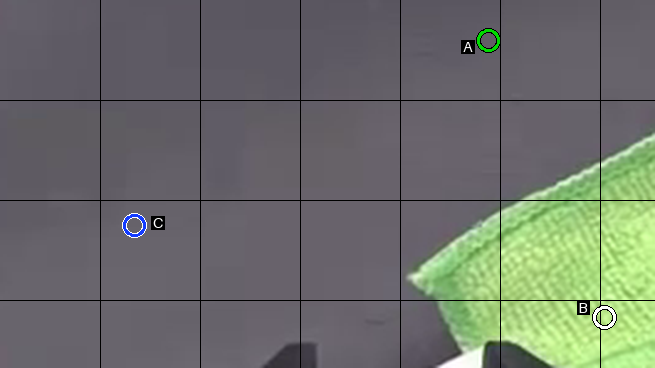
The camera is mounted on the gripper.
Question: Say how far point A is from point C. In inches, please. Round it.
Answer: 4 inches

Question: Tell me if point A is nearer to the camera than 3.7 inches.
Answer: nope

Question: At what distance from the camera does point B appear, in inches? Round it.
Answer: 6 inches

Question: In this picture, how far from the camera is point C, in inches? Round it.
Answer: 8 inches

